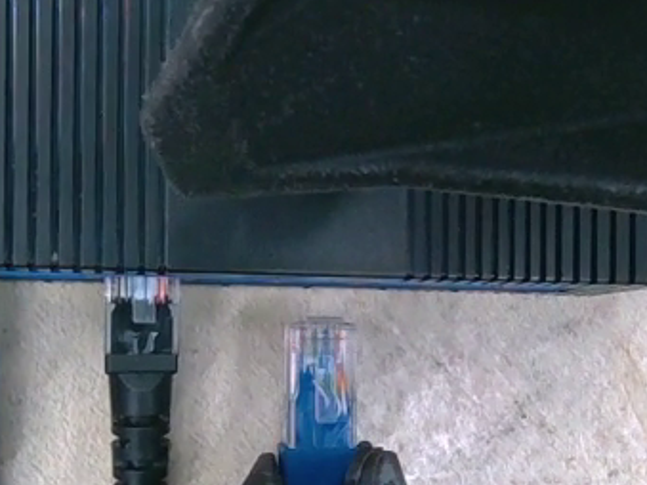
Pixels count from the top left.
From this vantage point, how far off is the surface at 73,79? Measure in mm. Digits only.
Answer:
123
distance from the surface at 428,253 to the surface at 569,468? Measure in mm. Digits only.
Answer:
66
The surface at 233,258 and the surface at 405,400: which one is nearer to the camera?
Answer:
surface at 233,258
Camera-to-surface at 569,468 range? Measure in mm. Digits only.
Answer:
166
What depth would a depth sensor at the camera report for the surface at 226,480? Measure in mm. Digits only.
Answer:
147
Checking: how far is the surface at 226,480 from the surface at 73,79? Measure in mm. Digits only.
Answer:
73
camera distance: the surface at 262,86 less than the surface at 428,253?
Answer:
Yes
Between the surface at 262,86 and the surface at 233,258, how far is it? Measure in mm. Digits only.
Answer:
51
